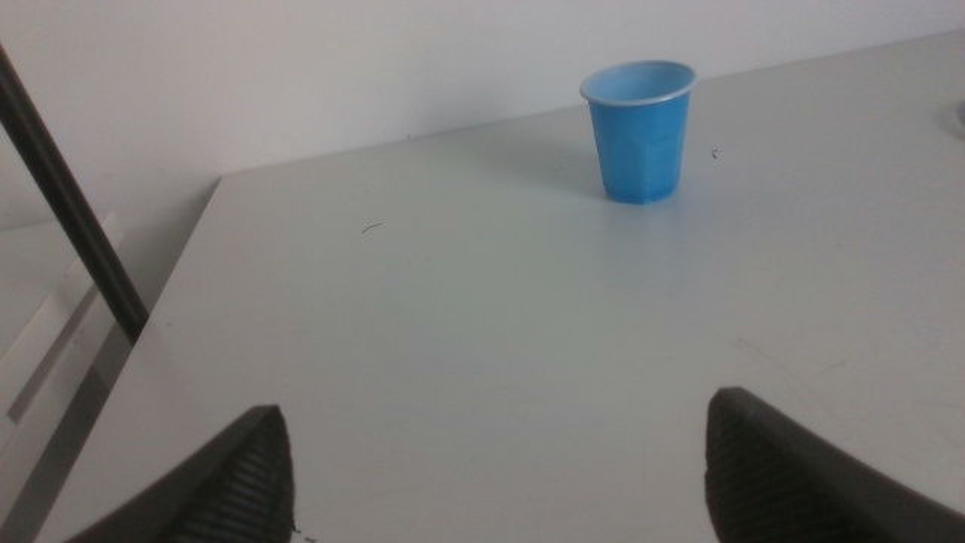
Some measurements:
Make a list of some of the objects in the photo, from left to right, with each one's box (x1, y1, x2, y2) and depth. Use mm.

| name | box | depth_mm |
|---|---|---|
| black metal pole | [0, 45, 148, 342] | 371 |
| blue plastic cup | [581, 60, 697, 204] | 413 |

